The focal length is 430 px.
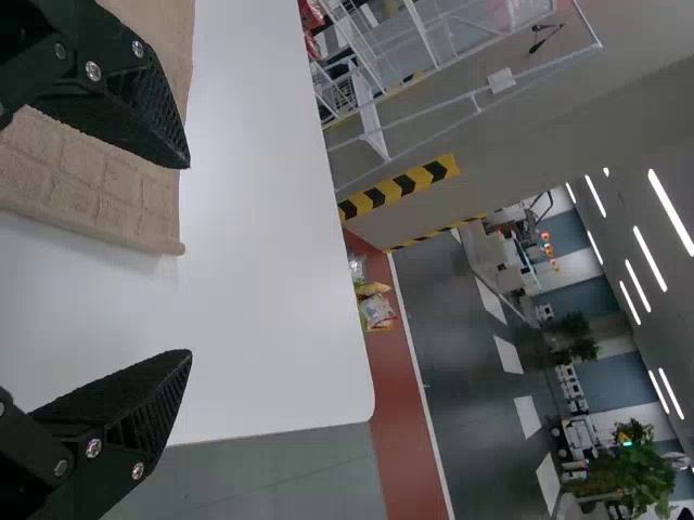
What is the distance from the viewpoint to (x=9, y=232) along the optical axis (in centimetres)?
22.1

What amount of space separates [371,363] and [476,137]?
4.485ft

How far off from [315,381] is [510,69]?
2329 mm

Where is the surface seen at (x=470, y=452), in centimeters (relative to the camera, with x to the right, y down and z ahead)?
(95.5, 158.4, 343.9)

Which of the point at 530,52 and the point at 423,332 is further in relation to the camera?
the point at 423,332

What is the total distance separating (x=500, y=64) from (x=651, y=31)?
673 mm

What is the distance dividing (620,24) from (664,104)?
1.501 feet

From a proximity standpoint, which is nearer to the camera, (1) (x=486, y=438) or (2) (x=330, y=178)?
(2) (x=330, y=178)

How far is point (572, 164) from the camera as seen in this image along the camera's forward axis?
250.0 cm

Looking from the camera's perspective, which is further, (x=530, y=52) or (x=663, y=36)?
(x=530, y=52)

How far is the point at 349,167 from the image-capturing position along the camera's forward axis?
2.595m

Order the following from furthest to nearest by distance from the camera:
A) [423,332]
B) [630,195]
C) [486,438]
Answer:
[630,195] → [486,438] → [423,332]

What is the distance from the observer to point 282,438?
1549 millimetres

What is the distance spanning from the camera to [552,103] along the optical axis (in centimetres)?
209.9

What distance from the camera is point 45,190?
242 millimetres

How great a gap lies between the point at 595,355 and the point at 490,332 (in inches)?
292.05

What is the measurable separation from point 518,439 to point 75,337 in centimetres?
600.3

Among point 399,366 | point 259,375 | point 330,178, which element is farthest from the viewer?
point 399,366

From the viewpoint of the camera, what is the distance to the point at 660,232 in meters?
6.326

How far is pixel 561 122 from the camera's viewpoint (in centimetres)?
211.2

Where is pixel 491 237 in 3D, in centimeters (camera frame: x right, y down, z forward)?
(224.1, -31.7, 685.2)

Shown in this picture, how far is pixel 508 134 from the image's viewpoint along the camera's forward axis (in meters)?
2.177

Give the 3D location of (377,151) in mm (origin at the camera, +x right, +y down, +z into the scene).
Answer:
(138, -571, 2289)
